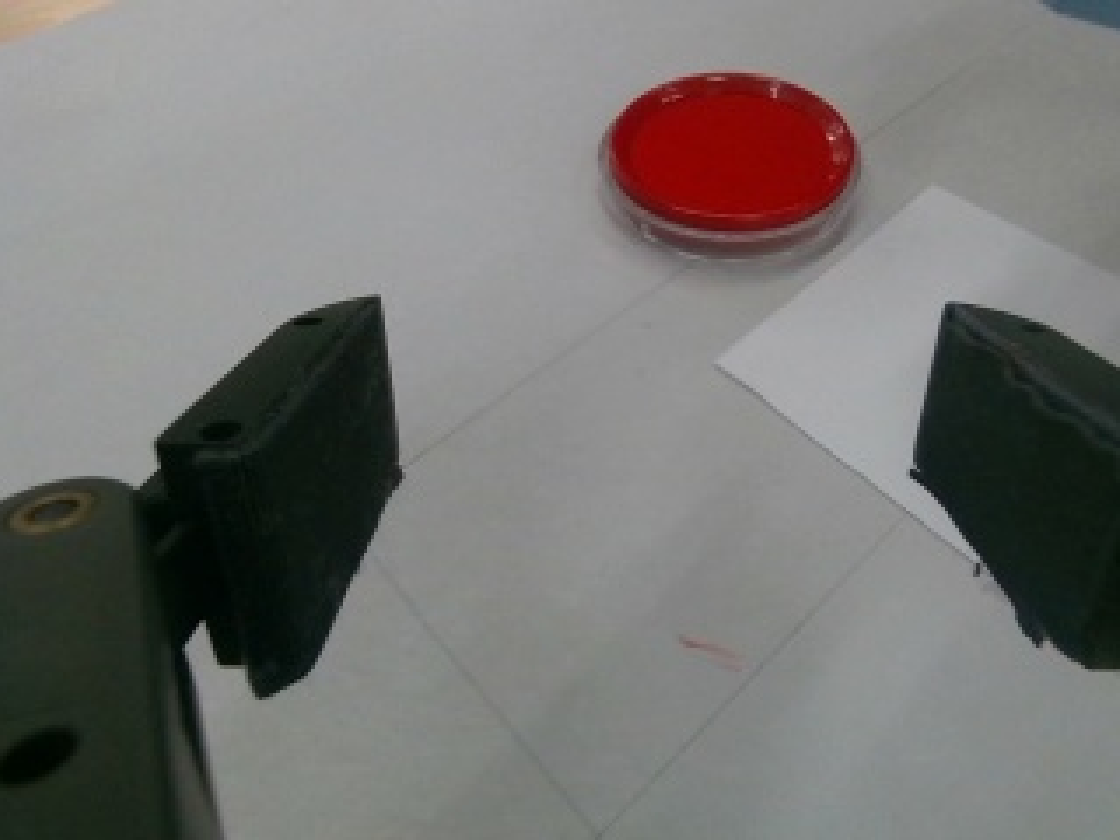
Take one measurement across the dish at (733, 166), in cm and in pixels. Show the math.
Actual size ≈ 7.5 cm
Opposite edges: (607, 159), (855, 159)
Apparent size = 855 − 607 = 248 px
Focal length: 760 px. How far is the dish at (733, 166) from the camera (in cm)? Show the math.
Distance = focal length × actual size / apparent size = 760 × 7.5 / 248 = 23.0 cm
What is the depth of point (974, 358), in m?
0.078
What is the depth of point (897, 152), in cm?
25.2
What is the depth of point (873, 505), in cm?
17.7
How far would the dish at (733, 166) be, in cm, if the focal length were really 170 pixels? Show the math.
Distance = focal length × actual size / apparent size = 170 × 7.5 / 248 = 5.1 cm
